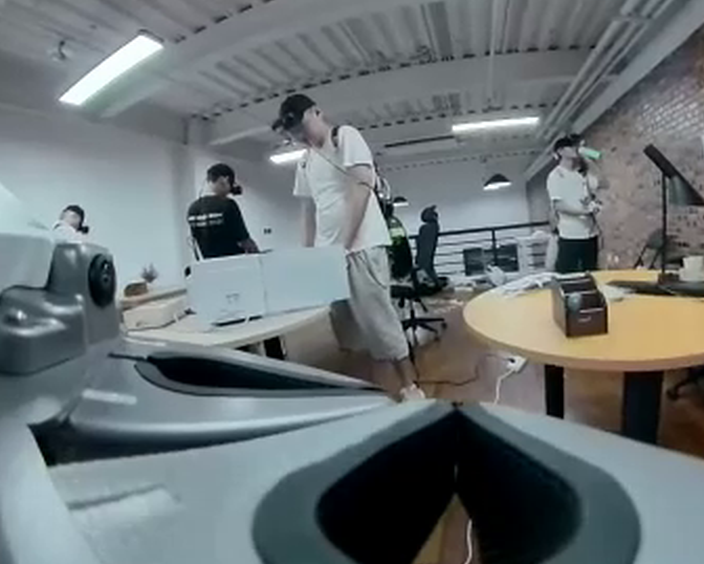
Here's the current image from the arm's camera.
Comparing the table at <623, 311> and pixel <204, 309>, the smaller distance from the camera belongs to the table at <623, 311>.
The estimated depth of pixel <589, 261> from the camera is 2.23 m.
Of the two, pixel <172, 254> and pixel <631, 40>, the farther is pixel <172, 254>.
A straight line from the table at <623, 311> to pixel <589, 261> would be 2.07 m long.
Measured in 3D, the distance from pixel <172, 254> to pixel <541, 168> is 5.66 m.
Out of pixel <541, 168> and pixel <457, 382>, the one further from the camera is pixel <541, 168>.
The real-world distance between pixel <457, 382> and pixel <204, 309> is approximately 1.64 m.
